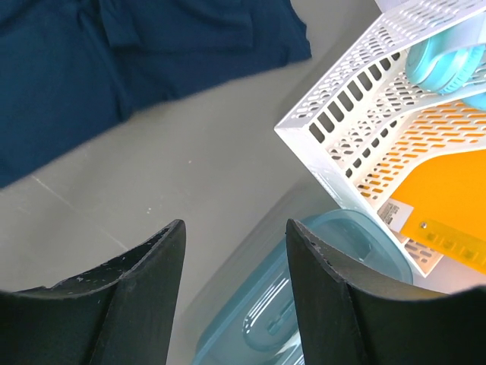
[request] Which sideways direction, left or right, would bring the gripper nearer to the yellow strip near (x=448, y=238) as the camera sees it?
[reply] right
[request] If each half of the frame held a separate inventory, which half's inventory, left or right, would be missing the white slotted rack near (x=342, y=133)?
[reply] left
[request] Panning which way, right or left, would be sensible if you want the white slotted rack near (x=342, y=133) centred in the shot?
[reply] right
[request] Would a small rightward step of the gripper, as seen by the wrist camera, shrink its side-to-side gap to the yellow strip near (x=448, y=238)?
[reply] yes
